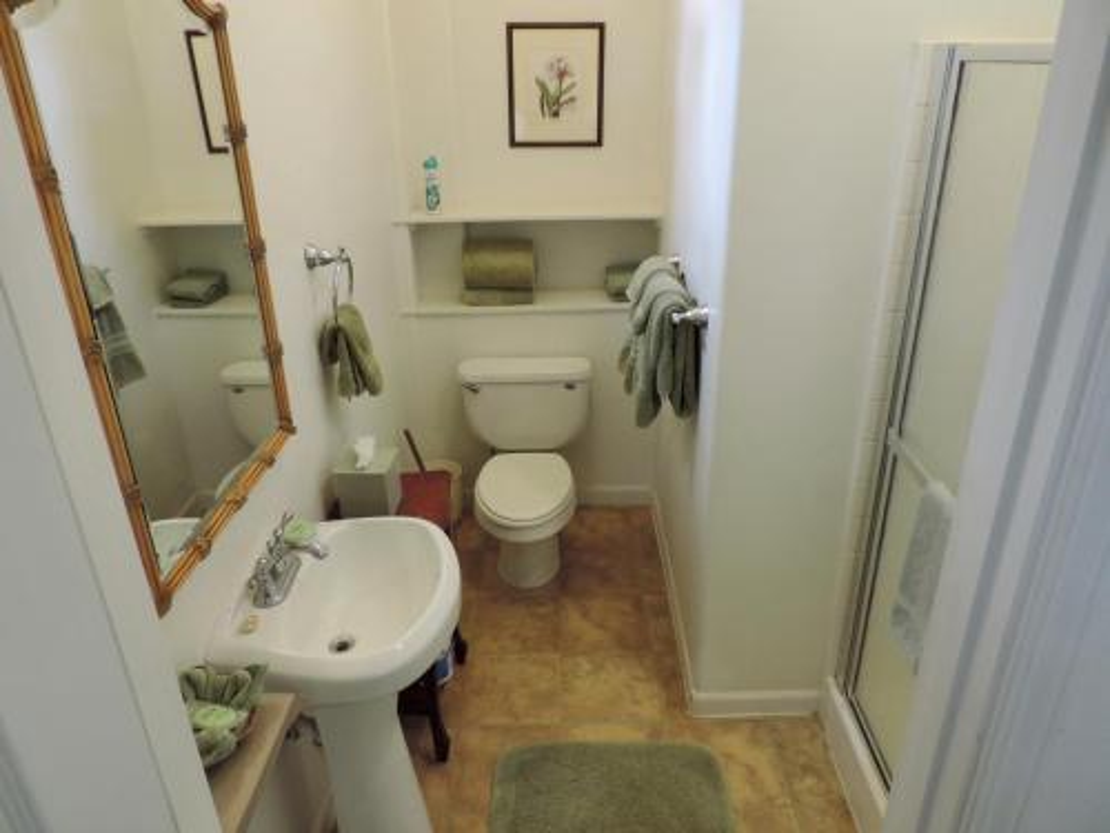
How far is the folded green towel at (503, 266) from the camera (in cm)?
275.8
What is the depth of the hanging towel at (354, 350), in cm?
196.0
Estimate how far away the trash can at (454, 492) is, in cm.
297.3
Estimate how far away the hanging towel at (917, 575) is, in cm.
156.8
